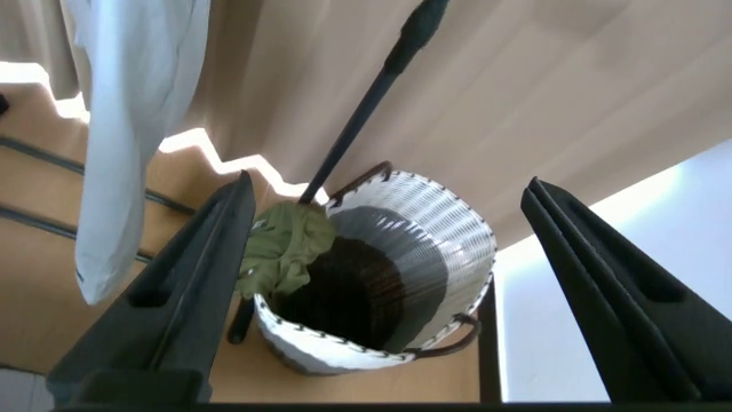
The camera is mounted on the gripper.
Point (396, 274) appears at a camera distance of 101.7 cm.
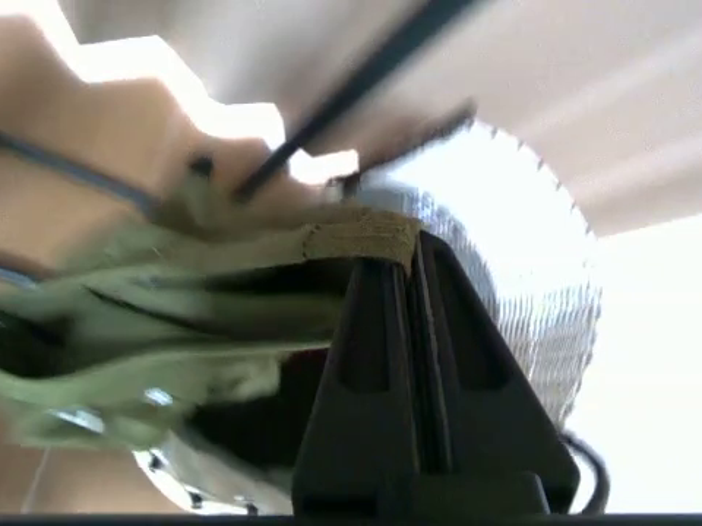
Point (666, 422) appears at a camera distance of 79.6 cm.
